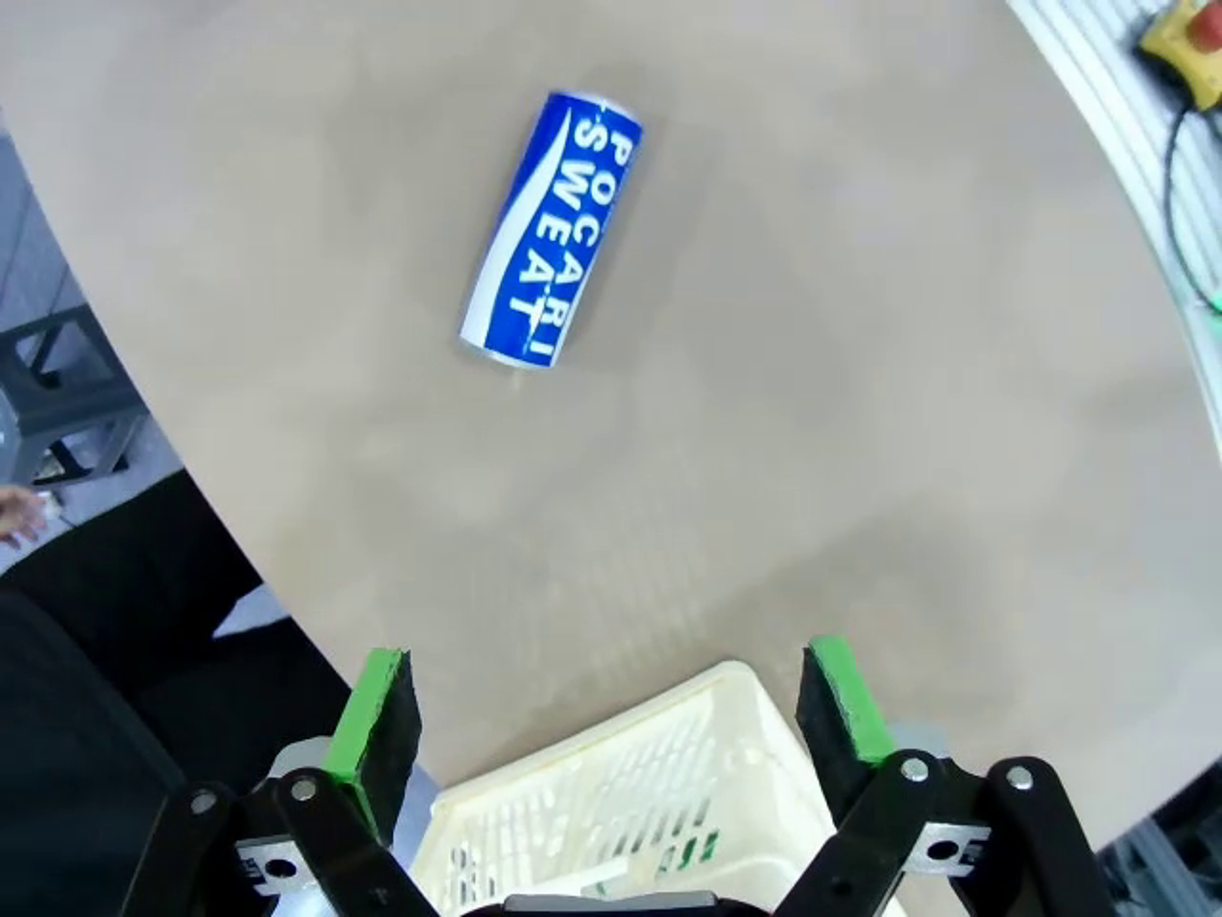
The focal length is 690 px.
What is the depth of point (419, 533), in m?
0.404
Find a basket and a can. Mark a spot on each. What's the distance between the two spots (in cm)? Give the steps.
Basket: pixel (631, 803), depth ~ 33.5 cm
Can: pixel (550, 283), depth ~ 31.6 cm
Difference across the image ~ 26.4 cm
Depth difference = 33.5 - 31.6 = 1.9 cm
Straight-line distance = sqrt(difference across the image**2 + depth difference**2) = sqrt(26.4**2 + 1.9**2) = 26.5 cm
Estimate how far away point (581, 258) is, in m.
0.319
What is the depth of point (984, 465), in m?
0.363
